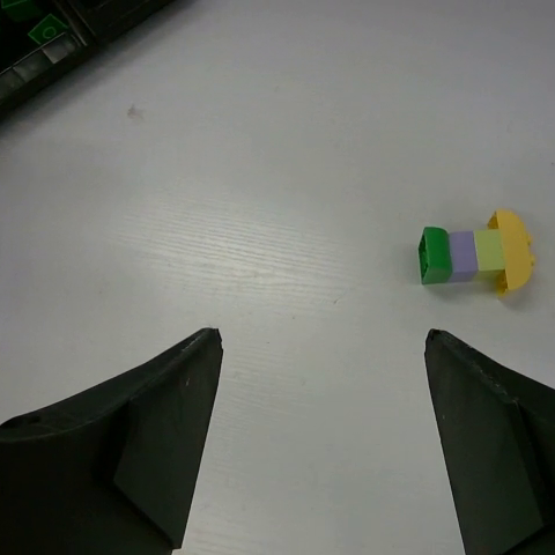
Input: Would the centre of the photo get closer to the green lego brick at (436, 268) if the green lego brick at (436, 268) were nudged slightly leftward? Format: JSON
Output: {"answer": "yes"}
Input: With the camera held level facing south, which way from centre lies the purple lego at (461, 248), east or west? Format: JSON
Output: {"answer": "west"}
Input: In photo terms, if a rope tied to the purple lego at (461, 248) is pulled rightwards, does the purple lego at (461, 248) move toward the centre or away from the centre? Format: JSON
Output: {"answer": "away from the centre"}
